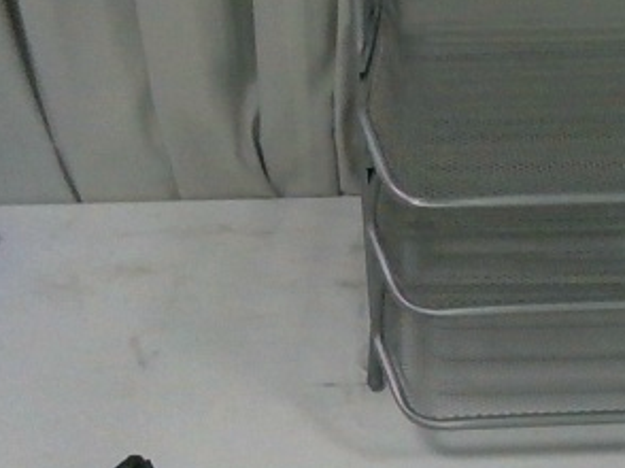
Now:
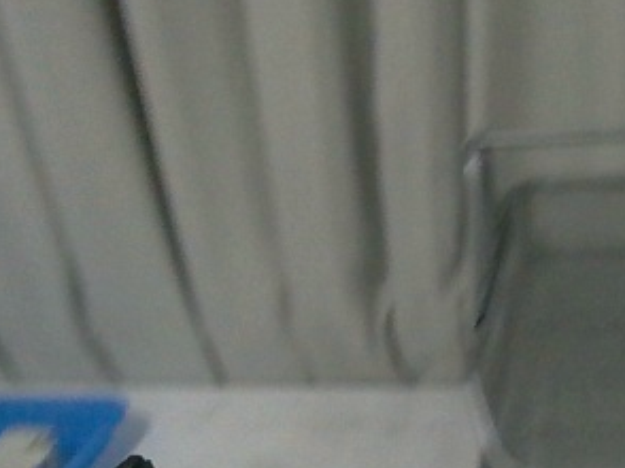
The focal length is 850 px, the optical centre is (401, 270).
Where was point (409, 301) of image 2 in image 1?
[279, 99]
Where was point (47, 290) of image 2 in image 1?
out of view
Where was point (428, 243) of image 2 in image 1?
[300, 36]
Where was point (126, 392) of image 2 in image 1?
out of view
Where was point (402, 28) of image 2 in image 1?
out of view
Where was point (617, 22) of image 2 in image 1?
out of view
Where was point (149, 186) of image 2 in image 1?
out of view
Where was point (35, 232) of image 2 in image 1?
out of view
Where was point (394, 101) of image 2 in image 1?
out of view
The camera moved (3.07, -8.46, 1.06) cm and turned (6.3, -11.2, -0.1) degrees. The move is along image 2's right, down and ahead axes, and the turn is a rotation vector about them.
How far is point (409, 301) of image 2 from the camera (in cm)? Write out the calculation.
Match in image 1: (279, 99)
Lens distortion: small
Without the rotation = (279, 99) rotated by (-6.3, 11.2, 0.1) degrees = (447, 196)
Disparity in y = 196 - 301 = -105 px
Pixels from centre = 196 - 270 = -74 px
Depth = (focal length * move down - pixels from centre * move ahead) / disparity = (850 * (-8.46) - (-74) * 1.06) / (-105) = (-7191 - (-78.44)) / (-105) = -7112.56 / (-105) = 67.7 cm
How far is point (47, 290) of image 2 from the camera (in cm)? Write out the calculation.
Match in image 1: out of view, so can't triangulate
Depth ≈ 74.2 cm
